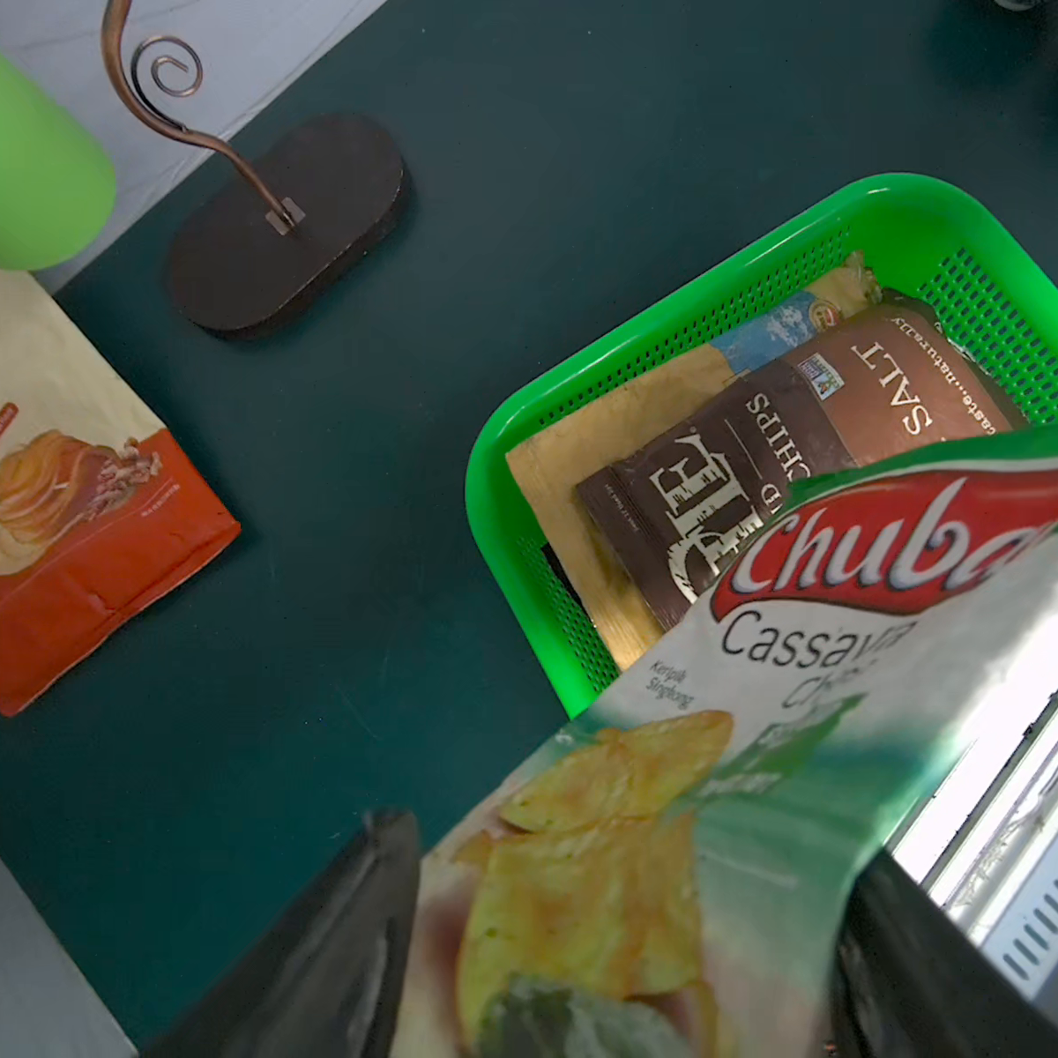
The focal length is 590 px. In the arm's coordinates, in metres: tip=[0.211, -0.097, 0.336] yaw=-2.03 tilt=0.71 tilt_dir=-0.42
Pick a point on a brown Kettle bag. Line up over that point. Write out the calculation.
Brown Kettle bag: pixel (784, 429)
Spot straight below the gripper: (615, 848)
Gap right in the picture ≈ 0.087 m
Gap up in the picture ≈ 0.147 m
Picture right, in the arm's axes = (cos(yaw), sin(yaw)) = (cos(-2.03), sin(-2.03)) = (-0.443, -0.896)
Picture up, in the arm's axes = (-sin(yaw), cos(yaw)) = (0.896, -0.443)
Move = gap right × picture right + gap up × picture up = 0.087 × (-0.443, -0.896) + 0.147 × (0.896, -0.443) = (0.093, -0.143) m
New position = tip + move = (0.211, -0.097) + (0.093, -0.143) = (0.304, -0.240) m
Length of the move = √(0.093² + (-0.143)²) = 0.171 m
Lined up already (within 0.02 m)? 0.171 ≥ 0.02, so no
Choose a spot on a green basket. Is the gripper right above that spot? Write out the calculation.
Green basket: pixel (493, 462)
Spot straight below the gripper: (615, 848)
Gap right in the picture ≈ -0.080 m
Gap up in the picture ≈ 0.138 m
Picture right, in the arm's axes = (cos(yaw), sin(yaw)) = (cos(-2.03), sin(-2.03)) = (-0.443, -0.896)
Picture up, in the arm's axes = (-sin(yaw), cos(yaw)) = (0.896, -0.443)
Move = gap right × picture right + gap up × picture up = -0.080 × (-0.443, -0.896) + 0.138 × (0.896, -0.443) = (0.159, 0.011) m
New position = tip + move = (0.211, -0.097) + (0.159, 0.011) = (0.370, -0.086) m
Length of the move = √(0.159² + 0.011²) = 0.159 m
Lined up (within 0.02 m)? 0.159 ≥ 0.02, so no
